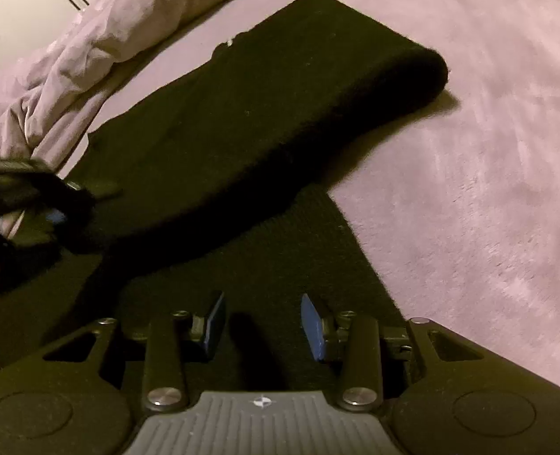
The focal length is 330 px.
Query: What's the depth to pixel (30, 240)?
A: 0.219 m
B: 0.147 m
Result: A
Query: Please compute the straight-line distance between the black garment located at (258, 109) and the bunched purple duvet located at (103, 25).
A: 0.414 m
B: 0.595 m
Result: A
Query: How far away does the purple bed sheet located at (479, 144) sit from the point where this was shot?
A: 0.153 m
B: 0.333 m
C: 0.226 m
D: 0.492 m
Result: A
